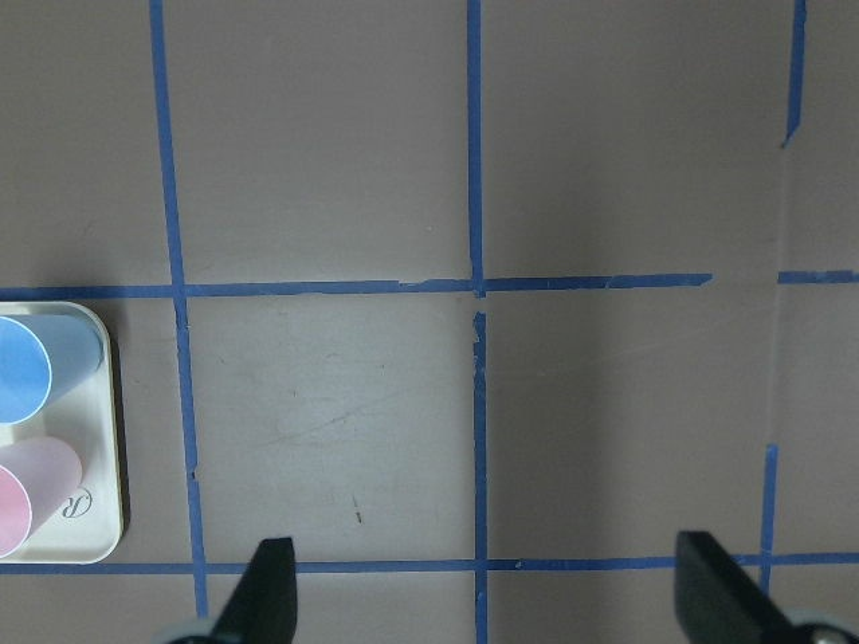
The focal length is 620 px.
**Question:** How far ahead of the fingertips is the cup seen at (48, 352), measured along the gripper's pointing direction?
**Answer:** around 10.4 inches

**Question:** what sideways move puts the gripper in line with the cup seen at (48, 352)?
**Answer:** left 10.9 inches

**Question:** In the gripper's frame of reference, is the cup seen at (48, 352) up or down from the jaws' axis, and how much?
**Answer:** up 0.3 inches

